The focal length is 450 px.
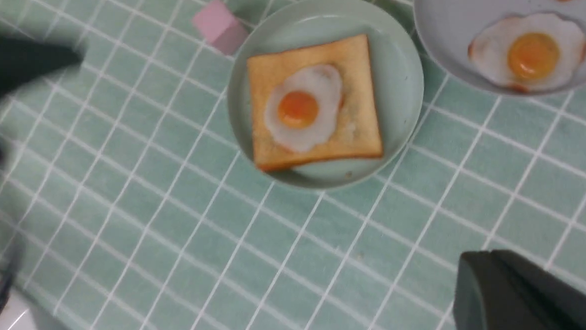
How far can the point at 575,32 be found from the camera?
367 millimetres

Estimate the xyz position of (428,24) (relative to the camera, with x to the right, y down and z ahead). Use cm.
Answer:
(12.1, -12.5, 40.5)

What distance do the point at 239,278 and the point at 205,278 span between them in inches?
1.42

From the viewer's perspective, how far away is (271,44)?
1.507ft

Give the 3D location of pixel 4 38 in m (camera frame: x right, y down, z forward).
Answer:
(-0.173, -0.075, 0.280)

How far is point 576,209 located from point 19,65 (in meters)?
0.415

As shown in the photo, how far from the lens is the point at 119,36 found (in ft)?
1.737

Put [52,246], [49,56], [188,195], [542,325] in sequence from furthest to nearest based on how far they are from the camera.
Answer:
[52,246], [188,195], [49,56], [542,325]

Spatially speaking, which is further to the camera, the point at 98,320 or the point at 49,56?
the point at 98,320

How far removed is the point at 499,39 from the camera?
1.267 feet

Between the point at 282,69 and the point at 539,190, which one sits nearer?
the point at 539,190

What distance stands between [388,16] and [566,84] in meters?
0.159

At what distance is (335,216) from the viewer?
417mm

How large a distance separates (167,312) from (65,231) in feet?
0.506

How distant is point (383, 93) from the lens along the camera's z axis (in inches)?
16.33

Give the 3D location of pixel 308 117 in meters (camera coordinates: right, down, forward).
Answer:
(0.014, -0.043, 0.407)

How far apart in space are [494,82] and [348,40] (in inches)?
5.18

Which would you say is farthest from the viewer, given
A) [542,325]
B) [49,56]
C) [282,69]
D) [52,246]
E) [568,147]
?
[52,246]

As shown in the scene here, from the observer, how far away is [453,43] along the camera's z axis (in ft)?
1.315

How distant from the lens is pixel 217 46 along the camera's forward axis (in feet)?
1.491

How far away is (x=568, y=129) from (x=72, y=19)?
542mm

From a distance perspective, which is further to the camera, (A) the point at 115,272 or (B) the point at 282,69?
(A) the point at 115,272

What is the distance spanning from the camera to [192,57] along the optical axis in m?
0.495
